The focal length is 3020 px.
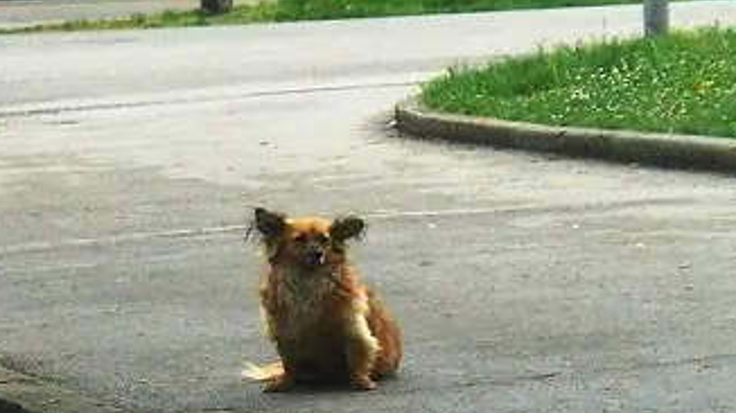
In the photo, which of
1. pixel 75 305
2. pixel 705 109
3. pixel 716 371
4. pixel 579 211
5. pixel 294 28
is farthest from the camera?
pixel 294 28

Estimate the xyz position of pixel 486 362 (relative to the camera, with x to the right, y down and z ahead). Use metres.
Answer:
(0.33, 0.44, 8.46)

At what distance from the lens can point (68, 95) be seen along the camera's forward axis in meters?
20.4

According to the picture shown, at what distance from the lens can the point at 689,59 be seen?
17388 mm

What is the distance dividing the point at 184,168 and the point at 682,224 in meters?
3.89

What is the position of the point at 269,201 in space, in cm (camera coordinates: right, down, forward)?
(-43, -2, 1321)

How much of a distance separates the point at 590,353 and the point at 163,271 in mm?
2803

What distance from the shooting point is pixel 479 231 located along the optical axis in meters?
11.8

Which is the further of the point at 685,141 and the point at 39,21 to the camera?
the point at 39,21

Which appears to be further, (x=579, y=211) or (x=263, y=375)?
(x=579, y=211)

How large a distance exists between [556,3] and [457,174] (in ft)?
51.9

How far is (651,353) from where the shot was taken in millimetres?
8429

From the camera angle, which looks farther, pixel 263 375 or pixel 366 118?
pixel 366 118

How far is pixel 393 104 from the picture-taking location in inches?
709

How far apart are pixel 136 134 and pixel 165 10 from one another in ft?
55.5

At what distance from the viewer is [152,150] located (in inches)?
628

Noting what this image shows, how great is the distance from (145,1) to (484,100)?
2081 centimetres

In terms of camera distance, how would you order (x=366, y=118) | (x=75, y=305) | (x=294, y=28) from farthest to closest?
1. (x=294, y=28)
2. (x=366, y=118)
3. (x=75, y=305)

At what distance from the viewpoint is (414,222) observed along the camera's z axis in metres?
12.3

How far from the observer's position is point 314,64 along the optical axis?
22.3 m

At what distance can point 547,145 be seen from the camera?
14927mm

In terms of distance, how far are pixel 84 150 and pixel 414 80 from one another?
4.94 metres

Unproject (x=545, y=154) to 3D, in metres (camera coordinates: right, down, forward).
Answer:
(0.88, -0.26, 14.90)
